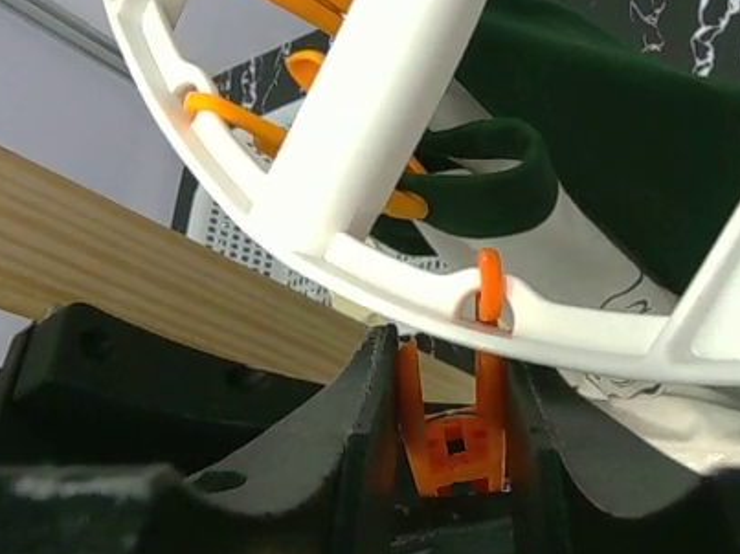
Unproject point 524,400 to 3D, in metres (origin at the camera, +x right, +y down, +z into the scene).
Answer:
(0.023, 0.018, 0.106)

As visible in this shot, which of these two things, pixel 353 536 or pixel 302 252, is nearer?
pixel 353 536

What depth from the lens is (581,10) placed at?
676 mm

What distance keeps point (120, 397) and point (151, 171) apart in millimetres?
935

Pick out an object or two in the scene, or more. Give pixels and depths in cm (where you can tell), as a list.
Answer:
- orange clip (454, 450): 14.9 cm
- dark green garment (638, 120)

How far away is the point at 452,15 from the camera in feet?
0.43

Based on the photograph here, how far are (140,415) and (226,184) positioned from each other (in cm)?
5.2

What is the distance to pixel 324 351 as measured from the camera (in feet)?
1.05

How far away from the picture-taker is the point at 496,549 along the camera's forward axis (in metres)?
0.16

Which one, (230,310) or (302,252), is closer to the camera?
(302,252)

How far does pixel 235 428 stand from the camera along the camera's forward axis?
16.7 cm

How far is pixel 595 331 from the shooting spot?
0.11 m

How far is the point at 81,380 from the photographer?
0.507ft

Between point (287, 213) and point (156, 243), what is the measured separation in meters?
0.13

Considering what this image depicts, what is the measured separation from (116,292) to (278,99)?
753 mm

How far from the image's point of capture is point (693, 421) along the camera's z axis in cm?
42.7

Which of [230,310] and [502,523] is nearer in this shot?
[502,523]

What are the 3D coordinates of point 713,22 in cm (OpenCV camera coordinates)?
(29.3, -21.8, 57.7)
